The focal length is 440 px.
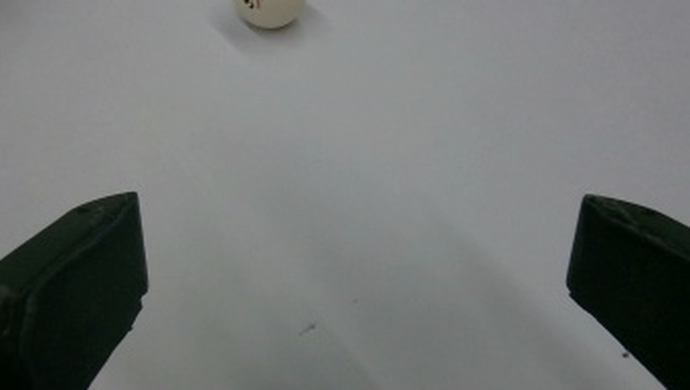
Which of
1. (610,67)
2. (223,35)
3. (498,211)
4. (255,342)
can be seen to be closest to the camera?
(255,342)

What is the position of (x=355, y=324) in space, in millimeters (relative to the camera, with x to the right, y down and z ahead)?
(3, 44, 153)

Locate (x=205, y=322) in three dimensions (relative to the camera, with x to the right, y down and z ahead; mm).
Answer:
(-47, 43, 146)

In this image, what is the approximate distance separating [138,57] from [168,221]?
0.321 ft

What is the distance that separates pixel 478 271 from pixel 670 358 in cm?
9.6

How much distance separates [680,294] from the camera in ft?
0.236

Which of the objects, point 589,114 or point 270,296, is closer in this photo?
point 270,296

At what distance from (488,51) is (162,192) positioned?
0.625 ft

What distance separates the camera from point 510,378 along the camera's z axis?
15.1 centimetres

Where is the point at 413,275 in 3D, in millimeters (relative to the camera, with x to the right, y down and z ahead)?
(25, 30, 166)

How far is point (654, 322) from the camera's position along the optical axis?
77mm

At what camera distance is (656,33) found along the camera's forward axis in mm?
285

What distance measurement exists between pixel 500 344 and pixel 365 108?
11.7cm

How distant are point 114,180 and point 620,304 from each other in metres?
0.169

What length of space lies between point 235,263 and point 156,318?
32 millimetres

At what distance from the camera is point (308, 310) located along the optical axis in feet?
0.504

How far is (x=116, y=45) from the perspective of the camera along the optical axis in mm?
213

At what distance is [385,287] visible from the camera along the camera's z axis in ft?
0.532

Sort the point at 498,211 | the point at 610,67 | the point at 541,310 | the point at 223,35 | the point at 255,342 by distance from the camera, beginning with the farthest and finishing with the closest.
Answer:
the point at 610,67
the point at 223,35
the point at 498,211
the point at 541,310
the point at 255,342

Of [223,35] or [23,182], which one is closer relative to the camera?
[23,182]

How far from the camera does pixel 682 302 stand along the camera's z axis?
7.2 centimetres

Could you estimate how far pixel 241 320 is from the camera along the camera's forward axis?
0.148 meters
